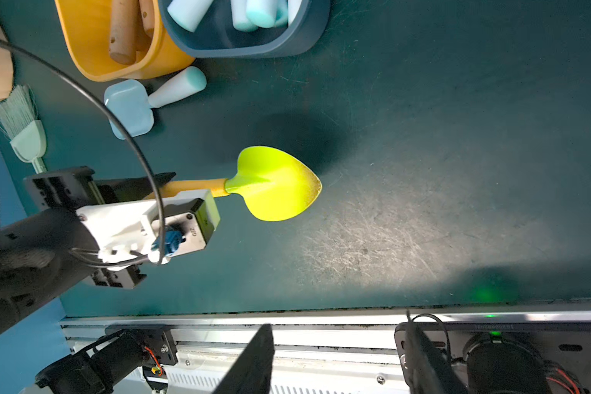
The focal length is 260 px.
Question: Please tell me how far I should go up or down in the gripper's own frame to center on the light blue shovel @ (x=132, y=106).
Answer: 0.03 m up

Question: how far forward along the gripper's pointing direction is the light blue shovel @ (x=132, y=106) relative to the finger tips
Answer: 0.32 m

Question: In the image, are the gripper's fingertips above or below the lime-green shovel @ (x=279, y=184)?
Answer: below

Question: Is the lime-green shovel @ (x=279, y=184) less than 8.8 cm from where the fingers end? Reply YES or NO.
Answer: NO

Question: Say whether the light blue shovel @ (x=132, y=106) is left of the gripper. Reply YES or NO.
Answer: YES

